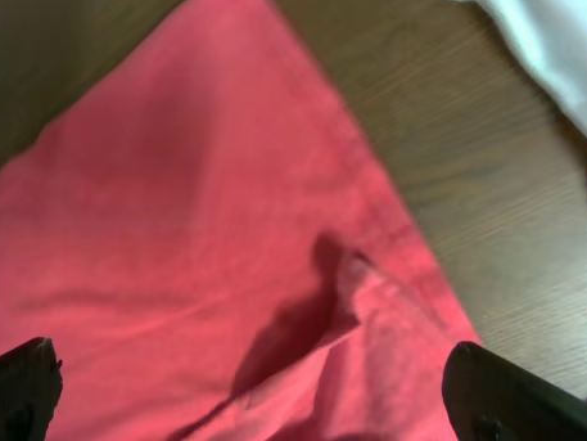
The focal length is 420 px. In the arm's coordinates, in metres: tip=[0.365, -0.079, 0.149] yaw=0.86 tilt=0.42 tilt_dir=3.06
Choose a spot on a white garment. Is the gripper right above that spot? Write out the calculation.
White garment: at (582, 25)
Going straight down, the gripper lands at: (320, 242)
Error right in the picture ≈ 0.118 m
Error up in the picture ≈ 0.110 m
Picture right, in the arm's axes = (cos(yaw), sin(yaw)) = (cos(0.86), sin(0.86)) = (0.652, 0.758)
Picture up, in the arm's axes = (-sin(yaw), cos(yaw)) = (-0.758, 0.652)
Move = error right × picture right + error up × picture up = 0.118 × (0.652, 0.758) + 0.110 × (-0.758, 0.652) = (-0.006, 0.161) m
New position = tip + move = (0.365, -0.079) + (-0.006, 0.161) = (0.359, 0.082) m
Length of the move = √((-0.006)² + 0.161²) = 0.161 m
Lined up (within 0.02 m)? 0.161 ≥ 0.02, so no
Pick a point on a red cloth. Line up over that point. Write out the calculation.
Red cloth: at (157, 243)
Going straight down, the gripper lands at: (320, 242)
Error right in the picture ≈ -0.108 m
Error up in the picture ≈ -0.007 m
Picture right, in the arm's axes = (cos(yaw), sin(yaw)) = (cos(0.86), sin(0.86)) = (0.652, 0.758)
Picture up, in the arm's axes = (-sin(yaw), cos(yaw)) = (-0.758, 0.652)
Move = error right × picture right + error up × picture up = -0.108 × (0.652, 0.758) + (-0.007) × (-0.758, 0.652) = (-0.065, -0.086) m
New position = tip + move = (0.365, -0.079) + (-0.065, -0.086) = (0.300, -0.165) m
Length of the move = √((-0.065)² + (-0.086)²) = 0.108 m
Lined up to begin with (within 0.02 m)? 0.108 ≥ 0.02, so no
